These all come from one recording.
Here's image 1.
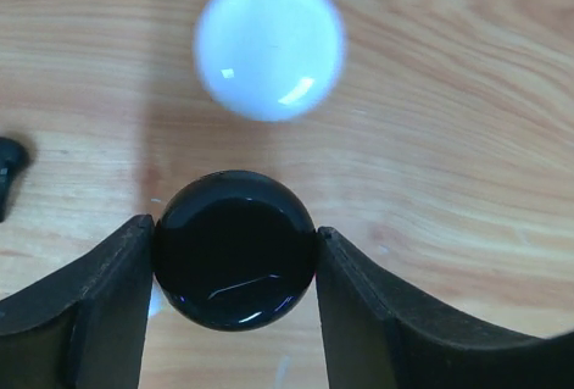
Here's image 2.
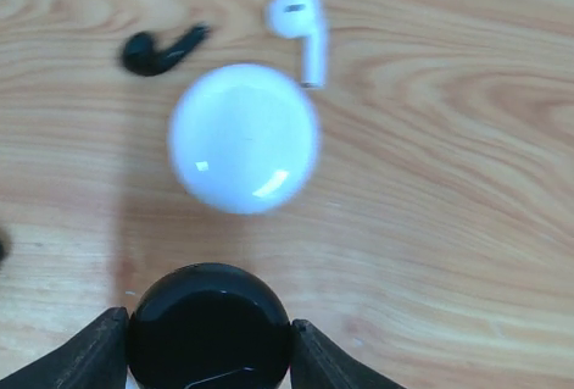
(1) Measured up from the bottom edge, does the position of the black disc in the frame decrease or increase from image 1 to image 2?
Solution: decrease
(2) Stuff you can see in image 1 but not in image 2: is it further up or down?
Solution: down
